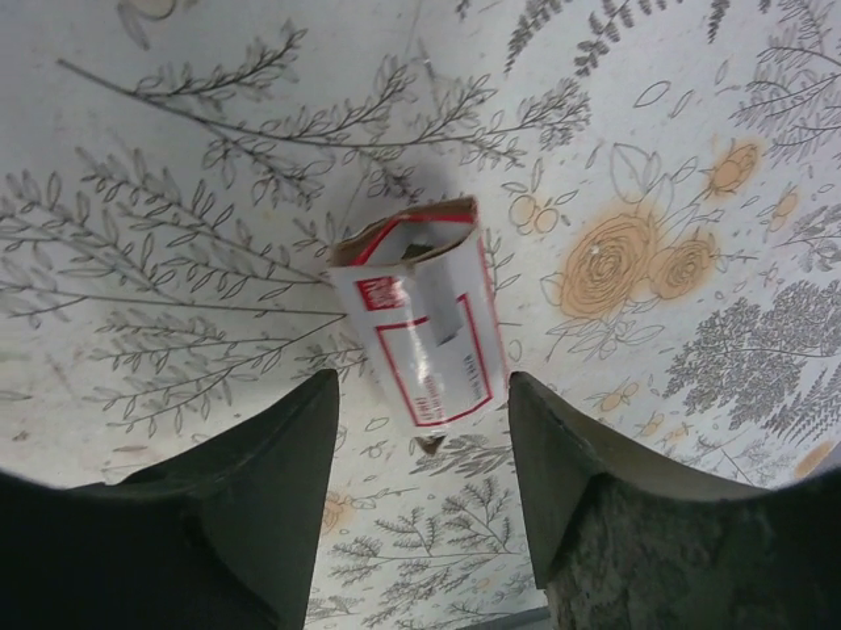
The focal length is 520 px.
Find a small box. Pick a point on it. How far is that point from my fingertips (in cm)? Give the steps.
Where the fingertips would meet: at (422, 385), depth ≈ 14.9 cm
Small box: at (410, 276), depth ≈ 12.0 cm
Forward = object depth - fingertip depth = 12.0 - 14.9 = -2.9 cm
Right of the fingertips ≈ -0.3 cm
Down from the fingertips ≈ -2.9 cm
Straight-line distance = √(forward² + right² + down²) = √((-2.9)² + (-0.3)² + (-2.9)²) = 4.1 cm
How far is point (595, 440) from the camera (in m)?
0.092
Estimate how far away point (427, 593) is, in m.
0.261
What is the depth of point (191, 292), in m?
0.122
